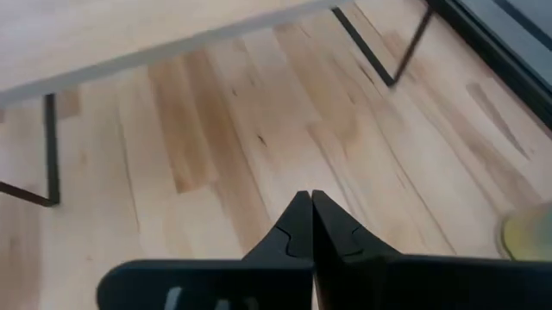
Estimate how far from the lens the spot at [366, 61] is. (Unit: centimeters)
34.5 cm

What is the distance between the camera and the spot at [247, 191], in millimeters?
270 mm

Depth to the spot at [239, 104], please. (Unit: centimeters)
32.7 cm

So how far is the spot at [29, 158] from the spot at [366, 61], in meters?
0.411 m

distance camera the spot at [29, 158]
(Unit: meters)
0.313 m

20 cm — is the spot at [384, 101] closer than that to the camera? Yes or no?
no

